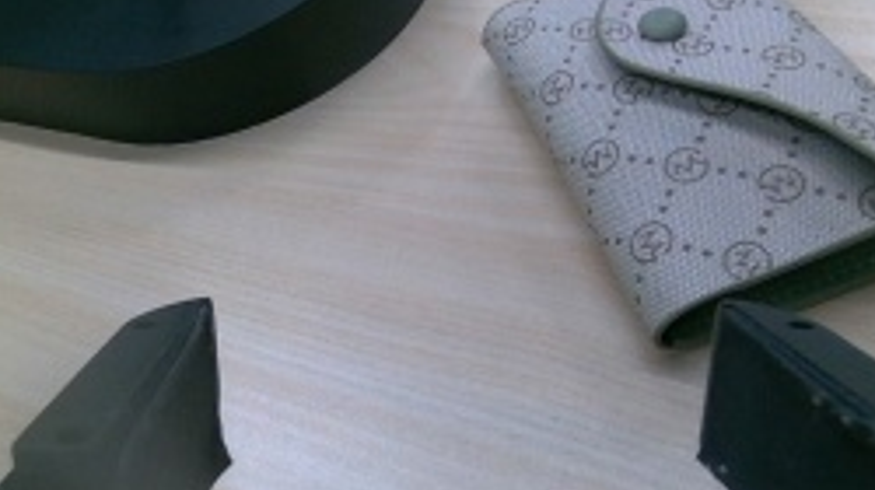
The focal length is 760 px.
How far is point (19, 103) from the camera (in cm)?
24.5
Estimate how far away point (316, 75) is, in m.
0.222
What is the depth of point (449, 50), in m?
0.224
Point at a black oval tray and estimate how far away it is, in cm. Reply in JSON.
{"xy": [124, 12], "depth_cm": 27.9}
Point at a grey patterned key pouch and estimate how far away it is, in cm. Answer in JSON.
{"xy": [764, 187], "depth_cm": 14.7}
